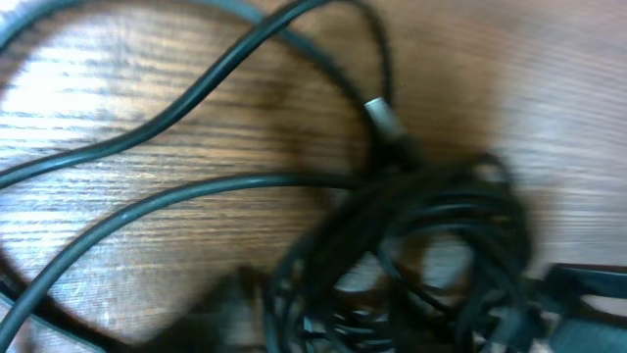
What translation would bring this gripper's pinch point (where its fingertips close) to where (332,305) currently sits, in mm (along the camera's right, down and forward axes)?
(7, 9, 12)

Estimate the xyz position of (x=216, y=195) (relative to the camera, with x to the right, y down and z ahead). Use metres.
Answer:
(-0.028, 0.005, 0.090)

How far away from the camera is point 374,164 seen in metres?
0.105

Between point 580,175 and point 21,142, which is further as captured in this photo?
point 580,175

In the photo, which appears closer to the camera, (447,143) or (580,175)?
(447,143)

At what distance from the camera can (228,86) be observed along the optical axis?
8.4 centimetres

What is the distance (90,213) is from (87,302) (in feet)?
0.086

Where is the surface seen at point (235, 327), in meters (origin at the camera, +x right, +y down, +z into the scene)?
(-0.026, 0.049, 0.104)

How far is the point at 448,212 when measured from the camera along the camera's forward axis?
0.329ft

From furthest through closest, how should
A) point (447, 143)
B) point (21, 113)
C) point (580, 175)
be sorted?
point (580, 175)
point (447, 143)
point (21, 113)

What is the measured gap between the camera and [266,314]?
104mm

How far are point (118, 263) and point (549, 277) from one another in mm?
141

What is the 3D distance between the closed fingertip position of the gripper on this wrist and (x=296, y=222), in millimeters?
21

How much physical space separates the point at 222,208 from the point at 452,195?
0.070 metres

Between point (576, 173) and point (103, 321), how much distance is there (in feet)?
0.626

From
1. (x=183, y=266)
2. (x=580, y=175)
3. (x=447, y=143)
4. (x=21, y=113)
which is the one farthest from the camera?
(x=580, y=175)

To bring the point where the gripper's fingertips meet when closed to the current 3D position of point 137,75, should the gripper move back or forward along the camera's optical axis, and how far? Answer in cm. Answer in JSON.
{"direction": "back", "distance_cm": 1.9}

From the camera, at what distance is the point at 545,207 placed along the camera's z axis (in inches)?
5.53

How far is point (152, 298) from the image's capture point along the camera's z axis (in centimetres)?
9.2

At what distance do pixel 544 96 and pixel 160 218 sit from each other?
0.471 ft

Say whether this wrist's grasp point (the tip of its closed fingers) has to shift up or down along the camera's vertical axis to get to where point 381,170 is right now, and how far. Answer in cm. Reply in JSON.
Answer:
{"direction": "up", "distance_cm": 3.6}

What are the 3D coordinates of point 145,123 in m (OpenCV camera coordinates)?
(-0.042, -0.014, 0.080)

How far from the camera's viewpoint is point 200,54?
80 millimetres

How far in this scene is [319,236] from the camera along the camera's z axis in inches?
4.05

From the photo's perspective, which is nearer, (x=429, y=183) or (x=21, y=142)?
(x=21, y=142)

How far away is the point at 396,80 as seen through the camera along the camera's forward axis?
10.0cm

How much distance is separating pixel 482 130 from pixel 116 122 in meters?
0.118
